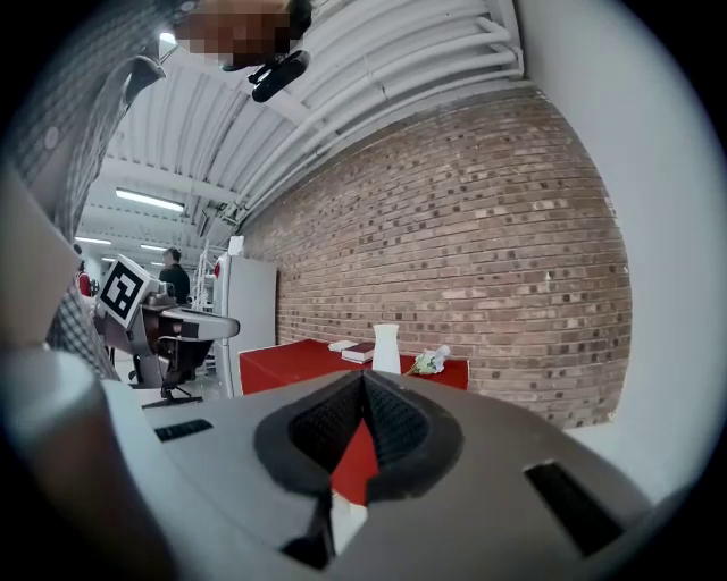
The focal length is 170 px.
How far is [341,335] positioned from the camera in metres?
1.23

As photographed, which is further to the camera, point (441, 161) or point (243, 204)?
point (243, 204)

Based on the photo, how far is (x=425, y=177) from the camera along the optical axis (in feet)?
3.06

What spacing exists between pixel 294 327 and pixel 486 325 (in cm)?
152.8

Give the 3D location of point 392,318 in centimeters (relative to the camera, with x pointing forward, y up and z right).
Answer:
(101.6, -18.0, 17.6)

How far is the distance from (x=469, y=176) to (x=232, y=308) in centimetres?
201.0

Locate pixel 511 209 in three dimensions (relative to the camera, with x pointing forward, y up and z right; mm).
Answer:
(662, 401, 752)

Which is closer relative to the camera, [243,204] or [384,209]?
[384,209]

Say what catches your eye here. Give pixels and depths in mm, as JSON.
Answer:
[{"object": "flowers", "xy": [431, 362], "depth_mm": 651}]

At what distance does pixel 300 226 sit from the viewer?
1624 mm

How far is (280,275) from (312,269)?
22.70 inches

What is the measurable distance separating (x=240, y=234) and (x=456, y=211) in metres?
3.64

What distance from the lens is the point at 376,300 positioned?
108.5cm

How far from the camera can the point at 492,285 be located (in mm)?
718

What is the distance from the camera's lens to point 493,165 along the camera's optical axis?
0.70m

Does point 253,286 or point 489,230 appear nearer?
point 489,230

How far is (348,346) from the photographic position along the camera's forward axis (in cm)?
104.2

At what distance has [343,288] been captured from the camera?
124.8cm
